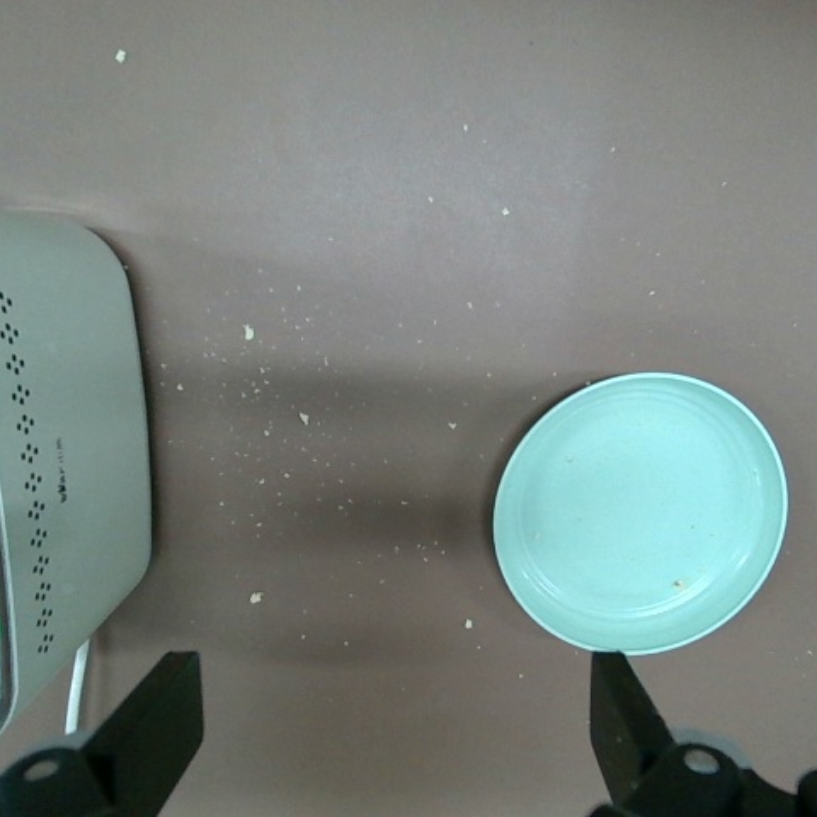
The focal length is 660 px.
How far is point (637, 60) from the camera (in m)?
0.40
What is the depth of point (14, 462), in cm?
27.7
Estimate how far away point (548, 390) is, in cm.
44.3
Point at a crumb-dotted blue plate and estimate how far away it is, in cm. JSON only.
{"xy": [640, 502], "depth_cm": 45.9}
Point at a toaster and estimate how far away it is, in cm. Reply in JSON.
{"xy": [19, 463], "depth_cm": 28.0}
